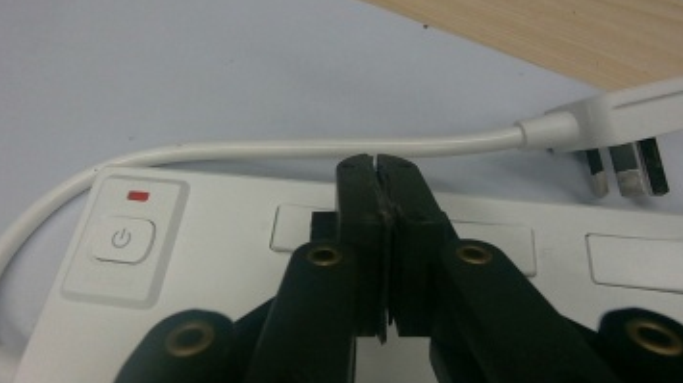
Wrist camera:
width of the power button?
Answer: 1.3 cm
